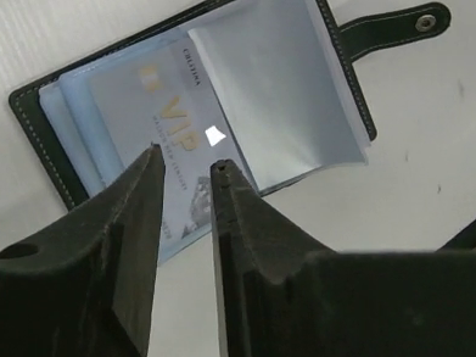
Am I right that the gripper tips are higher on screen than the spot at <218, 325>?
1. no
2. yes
2
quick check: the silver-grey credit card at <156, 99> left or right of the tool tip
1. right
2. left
2
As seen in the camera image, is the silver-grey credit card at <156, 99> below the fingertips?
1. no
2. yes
1
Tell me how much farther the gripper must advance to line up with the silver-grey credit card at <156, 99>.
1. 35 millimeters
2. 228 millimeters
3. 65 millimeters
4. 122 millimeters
3
